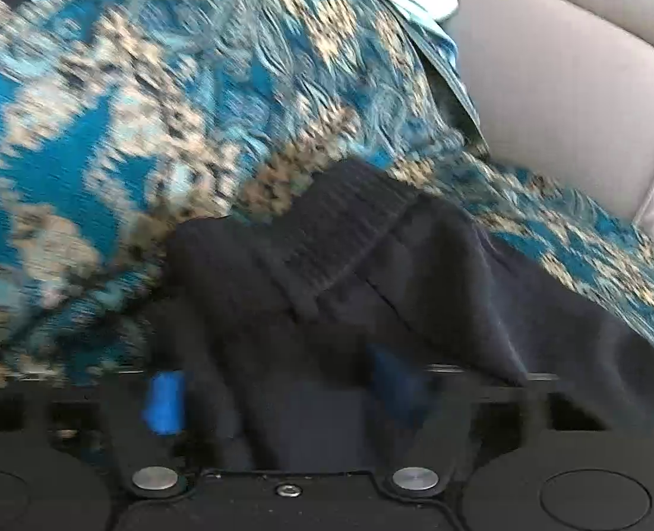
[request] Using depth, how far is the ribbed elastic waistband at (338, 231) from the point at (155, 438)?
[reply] approx 130 mm
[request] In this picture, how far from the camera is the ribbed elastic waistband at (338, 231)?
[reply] Somewhere near 186 mm.
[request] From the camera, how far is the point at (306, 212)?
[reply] Roughly 194 mm from the viewpoint.
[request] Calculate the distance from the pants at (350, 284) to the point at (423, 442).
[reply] I'd say 101 mm.
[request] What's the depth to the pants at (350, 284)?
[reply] The camera is 170 mm from the pants at (350, 284).
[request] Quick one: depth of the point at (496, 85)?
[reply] It's about 469 mm away.
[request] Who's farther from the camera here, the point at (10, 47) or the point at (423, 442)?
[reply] The farther one is the point at (10, 47).
